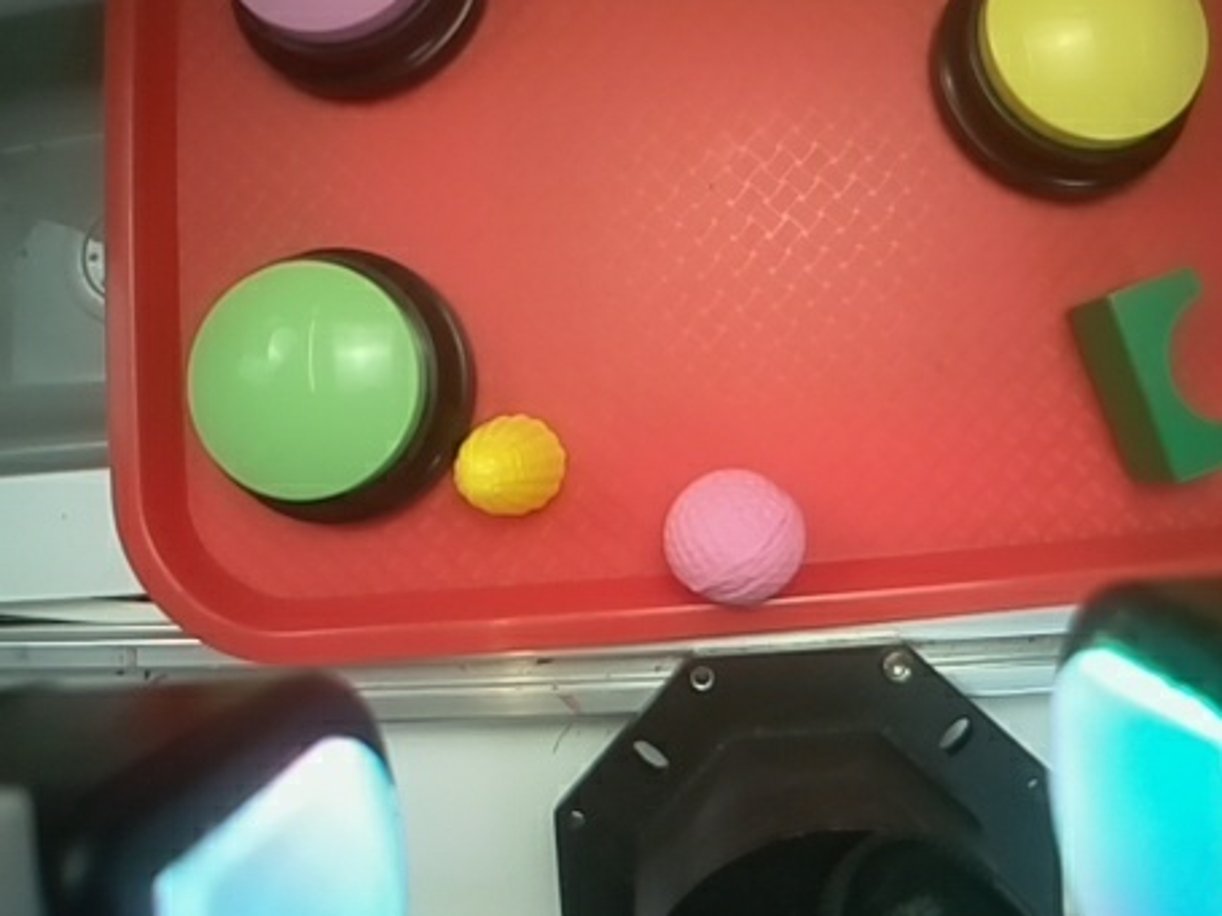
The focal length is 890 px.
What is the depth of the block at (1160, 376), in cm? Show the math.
True span ≈ 6.2 cm
Edges: (1129, 289), (1197, 478)
Apparent span = √((1197 - 1129)² + (478 - 289)²) = 201 px
Distance = focal length × true span / apparent span = 890 × 6.2 / 201 = 27.5 cm
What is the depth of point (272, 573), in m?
0.288
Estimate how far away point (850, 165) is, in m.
0.296
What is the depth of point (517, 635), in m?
0.276
